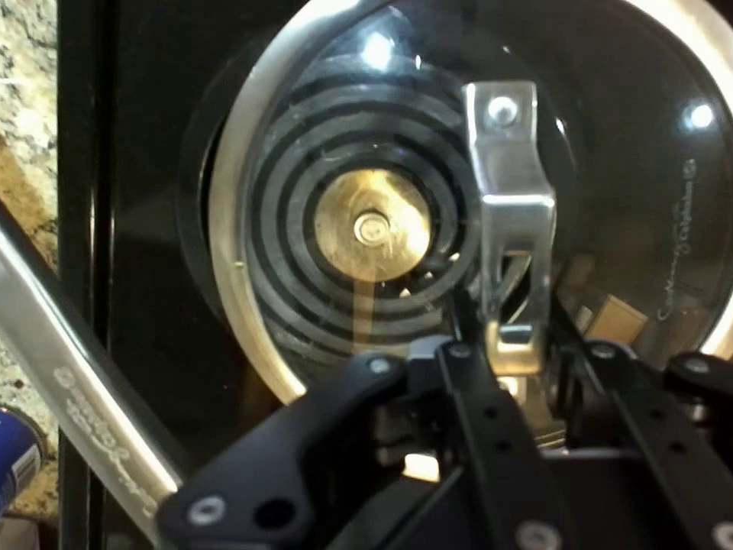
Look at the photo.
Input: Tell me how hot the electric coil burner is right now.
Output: The photo can't show the burner's temperature, so I can't tell.
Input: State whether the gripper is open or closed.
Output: At least partly open
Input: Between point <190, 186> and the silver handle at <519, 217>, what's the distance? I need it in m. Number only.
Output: 0.174
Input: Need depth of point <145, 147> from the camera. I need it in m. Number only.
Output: 0.260
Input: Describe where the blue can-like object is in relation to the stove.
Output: The blue object is on the speckled countertop, to the left of the black stove.
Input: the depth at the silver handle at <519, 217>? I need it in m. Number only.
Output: 0.135
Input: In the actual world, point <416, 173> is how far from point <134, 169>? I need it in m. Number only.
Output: 0.131
